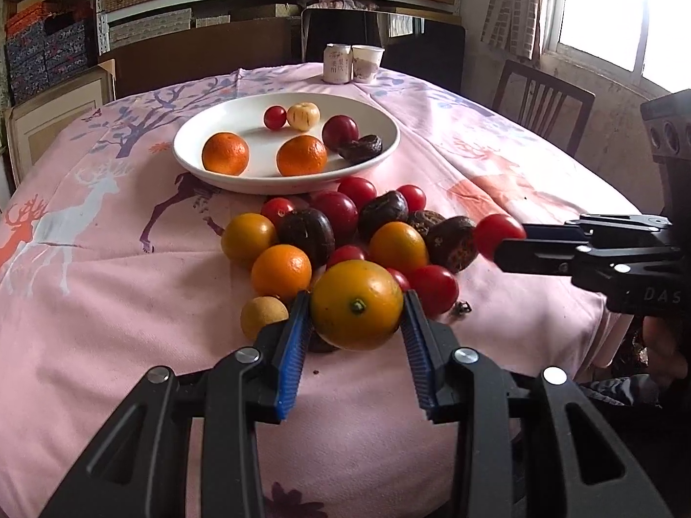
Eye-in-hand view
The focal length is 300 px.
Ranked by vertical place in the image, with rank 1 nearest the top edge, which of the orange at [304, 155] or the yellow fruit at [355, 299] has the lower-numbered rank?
The orange.
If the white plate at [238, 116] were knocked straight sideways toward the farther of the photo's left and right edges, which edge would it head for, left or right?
Right.
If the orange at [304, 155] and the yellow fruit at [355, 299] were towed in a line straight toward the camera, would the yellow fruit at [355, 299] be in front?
Yes.
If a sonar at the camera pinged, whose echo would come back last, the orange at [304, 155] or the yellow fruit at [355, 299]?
The orange.
